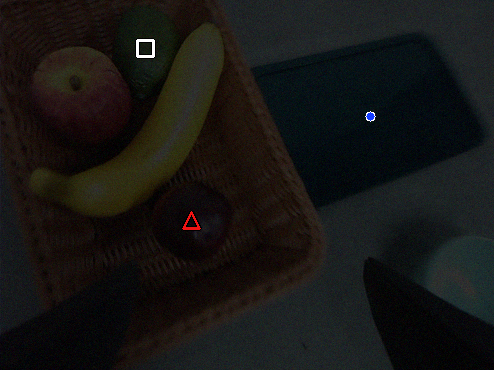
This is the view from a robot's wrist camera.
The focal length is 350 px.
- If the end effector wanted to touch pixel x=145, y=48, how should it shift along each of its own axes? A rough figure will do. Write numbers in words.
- eighty-nine millimetres to the left, seventy-six millimetres up, two hundred six millimetres forward
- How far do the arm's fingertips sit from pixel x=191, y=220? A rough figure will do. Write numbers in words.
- one hundred thirty-three millimetres
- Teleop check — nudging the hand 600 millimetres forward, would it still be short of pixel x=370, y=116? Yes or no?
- no
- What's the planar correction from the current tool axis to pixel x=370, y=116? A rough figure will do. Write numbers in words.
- one hundred thirty millimetres to the right, seven millimetres up
